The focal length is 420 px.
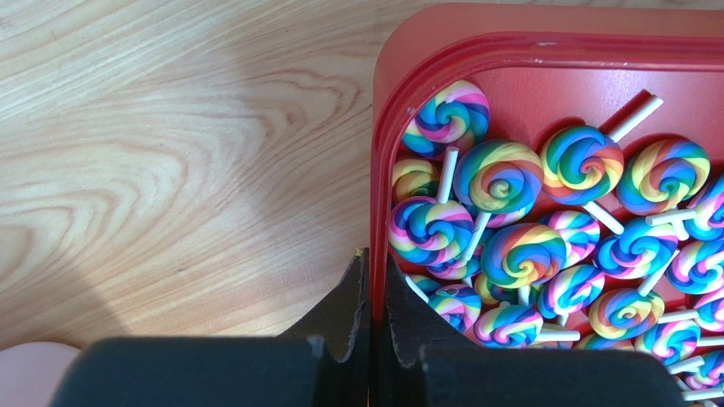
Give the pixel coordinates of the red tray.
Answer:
[386,118]

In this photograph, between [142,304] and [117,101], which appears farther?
[142,304]

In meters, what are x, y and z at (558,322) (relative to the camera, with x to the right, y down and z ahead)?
(0.078, 0.047, 0.162)

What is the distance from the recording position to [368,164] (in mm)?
167

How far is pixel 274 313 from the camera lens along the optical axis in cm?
19.4

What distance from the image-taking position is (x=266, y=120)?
0.156 metres

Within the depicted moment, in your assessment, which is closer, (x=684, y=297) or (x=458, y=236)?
(x=458, y=236)

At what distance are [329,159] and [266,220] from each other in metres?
0.037

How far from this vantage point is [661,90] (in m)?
0.127

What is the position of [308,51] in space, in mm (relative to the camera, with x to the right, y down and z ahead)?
(-19, -53, 148)

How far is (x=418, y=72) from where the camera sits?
0.088 m

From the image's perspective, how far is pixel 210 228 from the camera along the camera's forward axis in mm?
173

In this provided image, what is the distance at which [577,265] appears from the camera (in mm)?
152

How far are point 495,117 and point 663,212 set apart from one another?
2.83 inches

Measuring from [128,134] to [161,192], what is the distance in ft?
0.080

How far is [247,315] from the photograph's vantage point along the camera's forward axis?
0.633 feet

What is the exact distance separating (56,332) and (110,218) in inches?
2.62

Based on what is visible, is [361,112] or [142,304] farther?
[142,304]
